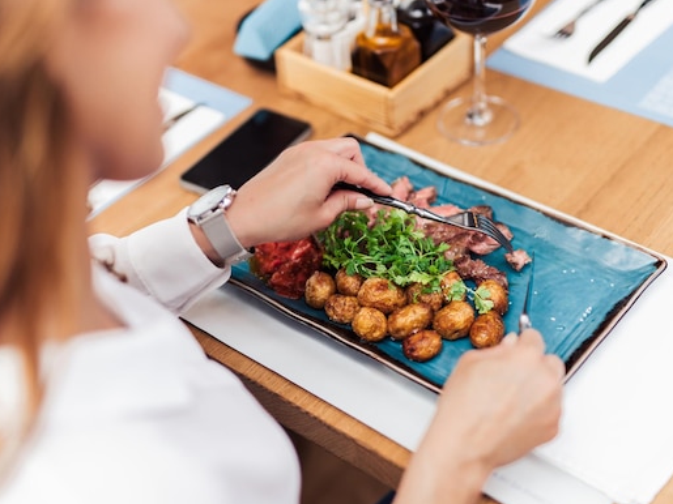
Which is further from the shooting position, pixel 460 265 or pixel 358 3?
pixel 358 3

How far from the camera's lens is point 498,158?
121 cm

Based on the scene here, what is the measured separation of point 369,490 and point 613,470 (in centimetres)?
101

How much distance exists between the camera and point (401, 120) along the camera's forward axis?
1286 millimetres

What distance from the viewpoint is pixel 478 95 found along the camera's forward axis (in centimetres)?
128

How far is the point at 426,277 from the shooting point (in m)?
0.98

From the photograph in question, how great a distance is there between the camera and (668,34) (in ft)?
4.46

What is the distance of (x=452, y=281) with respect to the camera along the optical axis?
3.19 feet

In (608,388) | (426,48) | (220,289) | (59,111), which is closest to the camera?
(59,111)

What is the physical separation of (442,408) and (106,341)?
0.32 metres

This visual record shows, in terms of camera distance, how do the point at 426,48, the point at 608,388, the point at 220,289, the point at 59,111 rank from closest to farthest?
the point at 59,111 → the point at 608,388 → the point at 220,289 → the point at 426,48

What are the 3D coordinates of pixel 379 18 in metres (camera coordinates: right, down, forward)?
(0.06, -0.33, 1.26)

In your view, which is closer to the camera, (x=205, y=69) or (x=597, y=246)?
(x=597, y=246)

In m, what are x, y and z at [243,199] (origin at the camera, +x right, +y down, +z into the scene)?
(-0.11, -0.06, 1.05)

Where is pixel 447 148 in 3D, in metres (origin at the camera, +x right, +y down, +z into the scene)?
(0.15, -0.14, 1.25)

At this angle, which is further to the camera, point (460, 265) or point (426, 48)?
point (426, 48)

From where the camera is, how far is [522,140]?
1235 mm

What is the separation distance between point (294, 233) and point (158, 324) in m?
0.34

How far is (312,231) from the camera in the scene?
1.03 metres

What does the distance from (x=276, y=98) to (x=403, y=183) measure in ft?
1.22

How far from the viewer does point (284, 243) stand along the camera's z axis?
1.05 m

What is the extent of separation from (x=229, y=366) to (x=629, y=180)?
1.82 ft

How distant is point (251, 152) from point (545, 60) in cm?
47
